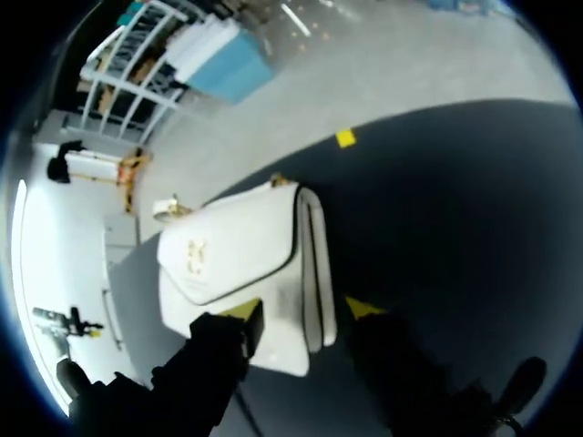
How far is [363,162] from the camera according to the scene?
0.154 meters

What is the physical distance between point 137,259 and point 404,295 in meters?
0.584

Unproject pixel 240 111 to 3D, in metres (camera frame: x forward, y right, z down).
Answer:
(1.326, -0.497, -0.941)

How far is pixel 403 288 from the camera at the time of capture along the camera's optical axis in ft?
0.433

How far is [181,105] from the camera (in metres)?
1.904

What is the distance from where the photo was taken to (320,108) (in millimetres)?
1015

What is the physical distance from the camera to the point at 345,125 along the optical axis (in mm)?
939

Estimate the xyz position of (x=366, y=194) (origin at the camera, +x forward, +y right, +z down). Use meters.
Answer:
(0.151, 0.054, -0.027)

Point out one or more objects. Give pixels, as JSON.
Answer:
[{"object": "gold clasp", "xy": [194, 252]}, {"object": "handle", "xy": [173, 208]}]

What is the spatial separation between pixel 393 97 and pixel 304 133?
0.577 metres

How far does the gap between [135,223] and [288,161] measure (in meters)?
3.103

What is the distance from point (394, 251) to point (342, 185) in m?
0.070

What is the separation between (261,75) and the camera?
1154mm

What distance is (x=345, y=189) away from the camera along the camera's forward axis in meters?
0.159

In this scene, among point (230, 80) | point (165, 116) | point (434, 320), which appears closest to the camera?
point (434, 320)

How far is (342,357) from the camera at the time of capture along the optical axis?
14.7cm

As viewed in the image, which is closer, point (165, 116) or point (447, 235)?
point (447, 235)

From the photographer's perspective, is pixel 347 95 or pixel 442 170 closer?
pixel 442 170
